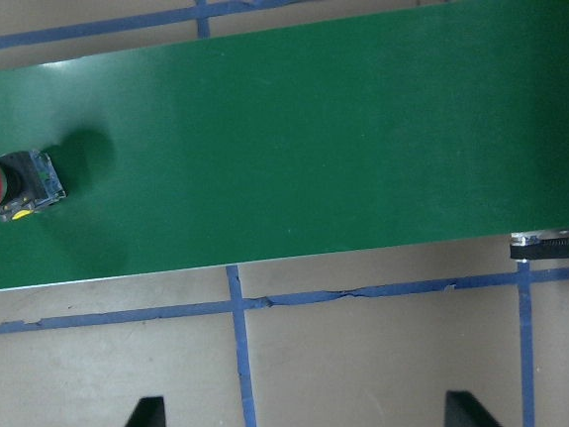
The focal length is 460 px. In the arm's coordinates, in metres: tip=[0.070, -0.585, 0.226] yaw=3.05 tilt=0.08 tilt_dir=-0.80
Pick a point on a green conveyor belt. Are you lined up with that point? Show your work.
Green conveyor belt: at (421, 124)
Going straight down, the gripper lands at: (299, 289)
Gap right in the picture: about 0.079 m
Gap up in the picture: about 0.120 m
Picture right, in the arm's axes = (cos(yaw), sin(yaw)) = (cos(3.05), sin(3.05)) = (-0.996, 0.091)
Picture up, in the arm's axes = (-sin(yaw), cos(yaw)) = (-0.091, -0.996)
Move = gap right * picture right + gap up * picture up = 0.079 * (-0.996, 0.091) + 0.120 * (-0.091, -0.996) = (-0.090, -0.112) m
New position = tip + move = (0.070, -0.585) + (-0.090, -0.112) = (-0.020, -0.697) m
Distance to move = sqrt((-0.090)^2 + (-0.112)^2) = 0.144 m
Lined up (within 0.02 m)? 0.144 >= 0.02, so no
